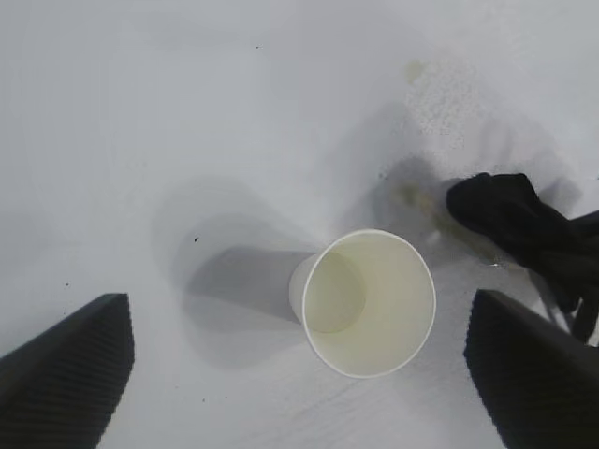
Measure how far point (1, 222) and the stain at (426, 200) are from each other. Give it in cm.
approx. 26.0 centimetres
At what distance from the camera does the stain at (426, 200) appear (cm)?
approx. 33.3 centimetres
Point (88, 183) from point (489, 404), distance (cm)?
approx. 24.6 centimetres
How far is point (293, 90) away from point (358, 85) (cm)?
approx. 4.6 centimetres
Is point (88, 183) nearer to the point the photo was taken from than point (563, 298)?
yes
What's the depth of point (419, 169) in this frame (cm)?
approx. 33.4 centimetres
